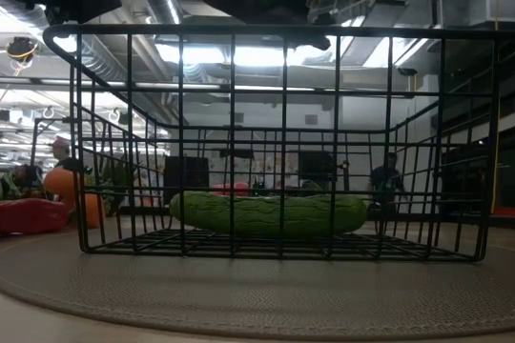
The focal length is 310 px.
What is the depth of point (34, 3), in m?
0.428
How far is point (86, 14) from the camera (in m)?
0.492
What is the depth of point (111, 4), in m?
0.522
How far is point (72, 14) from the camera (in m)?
0.491
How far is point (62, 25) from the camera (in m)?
0.495
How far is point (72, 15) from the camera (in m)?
0.494
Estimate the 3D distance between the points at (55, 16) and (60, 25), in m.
0.014
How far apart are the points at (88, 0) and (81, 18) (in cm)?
3.2
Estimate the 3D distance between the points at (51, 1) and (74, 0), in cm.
6.0
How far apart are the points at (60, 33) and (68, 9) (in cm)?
5.3
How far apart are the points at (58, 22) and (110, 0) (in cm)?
8.9
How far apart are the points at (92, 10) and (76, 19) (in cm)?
3.0
